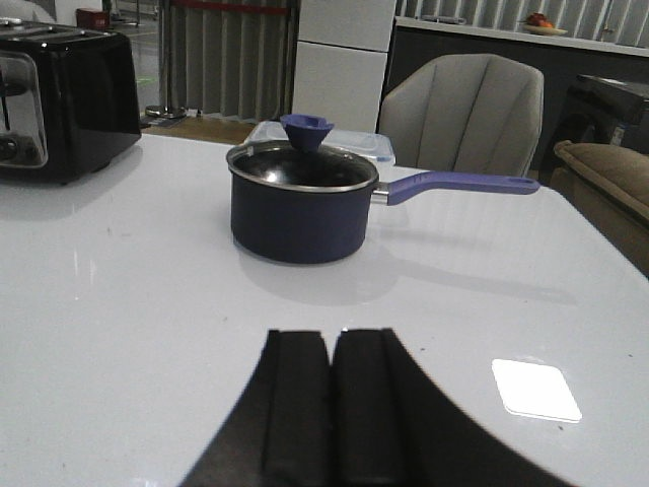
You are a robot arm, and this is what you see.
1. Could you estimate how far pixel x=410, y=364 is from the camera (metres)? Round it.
0.10 metres
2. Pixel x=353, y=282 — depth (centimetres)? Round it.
52 centimetres
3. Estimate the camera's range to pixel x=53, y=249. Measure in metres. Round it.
0.51 metres
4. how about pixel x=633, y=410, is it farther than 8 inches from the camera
yes
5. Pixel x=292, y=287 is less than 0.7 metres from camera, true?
yes
